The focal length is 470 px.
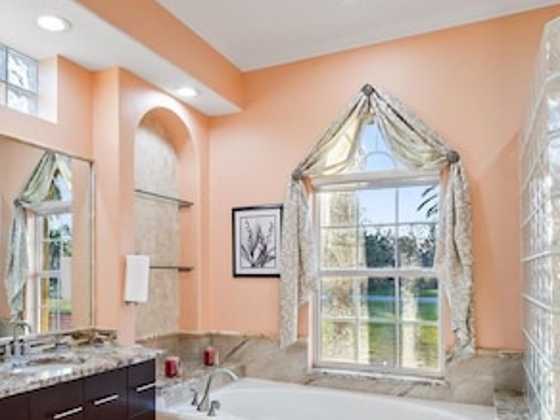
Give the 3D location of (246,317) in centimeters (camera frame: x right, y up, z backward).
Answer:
(-28, -86, -356)

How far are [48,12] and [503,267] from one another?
114 inches

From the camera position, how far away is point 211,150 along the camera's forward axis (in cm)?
388

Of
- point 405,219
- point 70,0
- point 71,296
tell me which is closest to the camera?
point 70,0

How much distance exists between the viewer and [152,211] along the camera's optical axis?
3.44 meters

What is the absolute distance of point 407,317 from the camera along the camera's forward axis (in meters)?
3.19

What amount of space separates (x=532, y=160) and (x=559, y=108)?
63 cm

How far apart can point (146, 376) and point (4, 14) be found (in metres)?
2.00

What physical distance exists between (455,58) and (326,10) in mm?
870

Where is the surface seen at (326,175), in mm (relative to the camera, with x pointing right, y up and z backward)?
(317, 213, -3426)

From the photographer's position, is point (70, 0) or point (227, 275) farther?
point (227, 275)

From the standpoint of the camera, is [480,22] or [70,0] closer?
[70,0]

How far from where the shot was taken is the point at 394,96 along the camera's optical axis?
10.8ft

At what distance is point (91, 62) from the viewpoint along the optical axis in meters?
2.96

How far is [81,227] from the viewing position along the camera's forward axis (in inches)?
114

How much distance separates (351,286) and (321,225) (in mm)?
508

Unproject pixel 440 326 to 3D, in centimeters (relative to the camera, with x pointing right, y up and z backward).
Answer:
(104, -80, -306)

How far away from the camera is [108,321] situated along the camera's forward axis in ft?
9.27

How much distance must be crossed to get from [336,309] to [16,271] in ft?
6.98

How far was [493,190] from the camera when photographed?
3.01 meters

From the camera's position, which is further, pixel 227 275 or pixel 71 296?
pixel 227 275

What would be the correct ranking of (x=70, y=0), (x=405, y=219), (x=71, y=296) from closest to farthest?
(x=70, y=0) < (x=71, y=296) < (x=405, y=219)

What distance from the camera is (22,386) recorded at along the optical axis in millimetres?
1767
